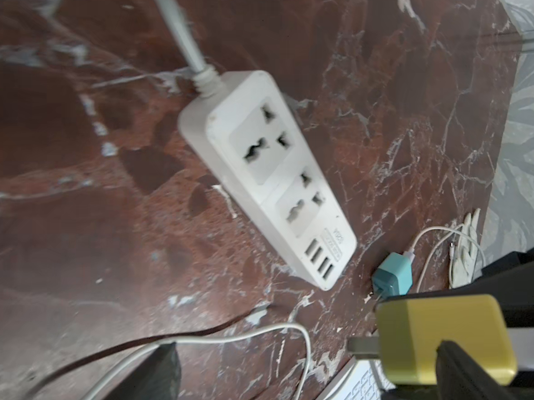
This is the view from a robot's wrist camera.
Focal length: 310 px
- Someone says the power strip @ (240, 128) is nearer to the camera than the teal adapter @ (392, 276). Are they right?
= yes
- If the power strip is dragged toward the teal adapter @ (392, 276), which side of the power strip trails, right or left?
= left
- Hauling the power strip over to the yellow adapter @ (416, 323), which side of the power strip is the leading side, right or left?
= right
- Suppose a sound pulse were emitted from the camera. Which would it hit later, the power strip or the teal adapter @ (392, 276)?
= the teal adapter
